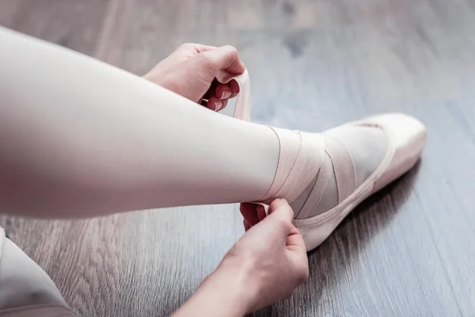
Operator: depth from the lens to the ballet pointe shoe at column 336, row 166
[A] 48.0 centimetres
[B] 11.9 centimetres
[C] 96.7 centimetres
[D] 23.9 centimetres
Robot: C
